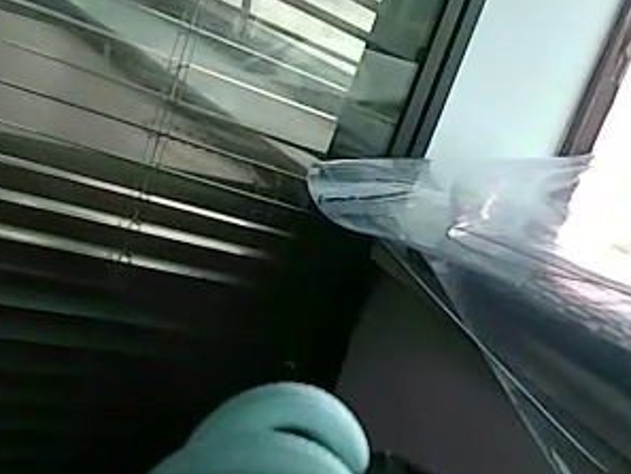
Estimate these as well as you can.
Input: What distance is the surface at (71,317) from the camera at? In millimeters, please. Number only.
Output: 671
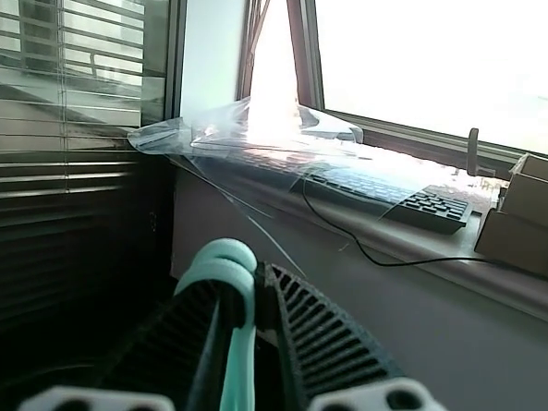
Input: What distance is the surface at (34,282) from the camera at? In millimeters, please. Number only.
Output: 688
